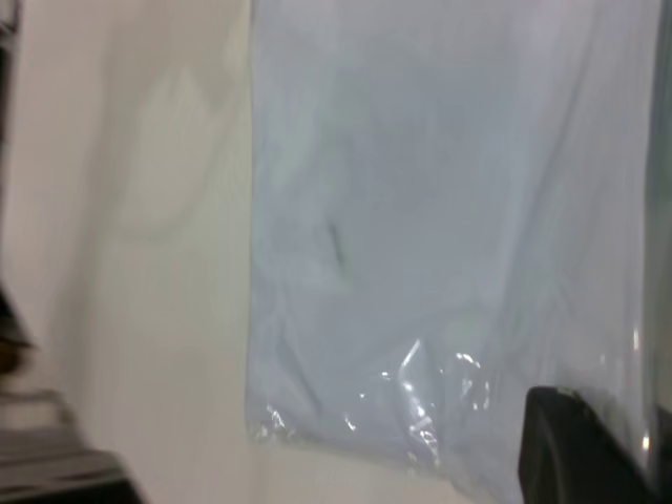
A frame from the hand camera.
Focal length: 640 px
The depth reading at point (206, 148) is 33.1 centimetres.
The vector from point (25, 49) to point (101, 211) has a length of 25.3 centimetres.
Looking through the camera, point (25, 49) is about 59.6 centimetres away.
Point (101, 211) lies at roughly 44.5 centimetres from the camera.
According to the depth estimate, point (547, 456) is 10.0 centimetres from the camera.
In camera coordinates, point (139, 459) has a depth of 38.6 centimetres.
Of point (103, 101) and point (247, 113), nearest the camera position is point (247, 113).
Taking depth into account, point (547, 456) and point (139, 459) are 33.5 centimetres apart.
